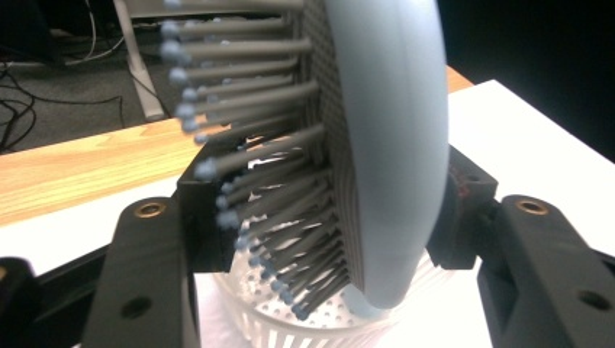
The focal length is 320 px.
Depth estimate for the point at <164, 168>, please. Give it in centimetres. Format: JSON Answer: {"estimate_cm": 29.7}
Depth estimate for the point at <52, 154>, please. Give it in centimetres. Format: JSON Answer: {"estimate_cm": 29.2}
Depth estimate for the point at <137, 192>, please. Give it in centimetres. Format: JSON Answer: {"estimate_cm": 25.7}
